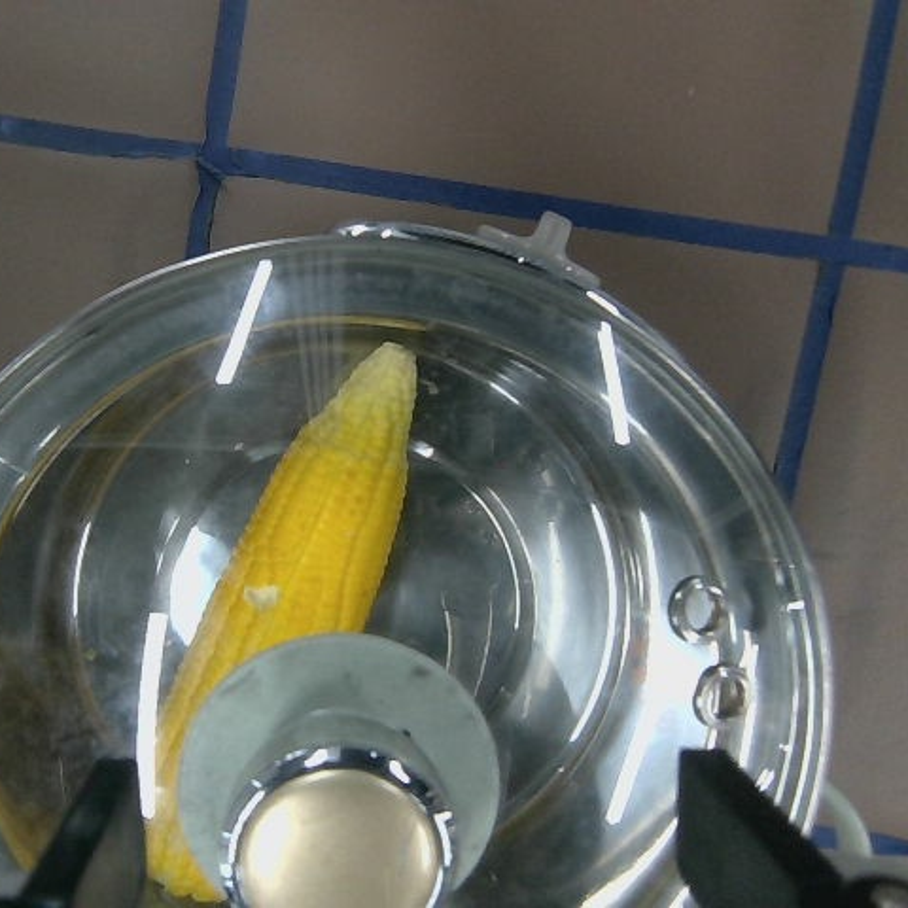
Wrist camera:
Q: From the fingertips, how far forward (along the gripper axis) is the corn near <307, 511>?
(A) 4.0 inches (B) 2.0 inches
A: A
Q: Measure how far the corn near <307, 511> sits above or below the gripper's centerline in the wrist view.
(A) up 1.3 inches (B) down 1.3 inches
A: A
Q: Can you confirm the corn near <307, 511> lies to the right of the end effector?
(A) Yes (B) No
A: B
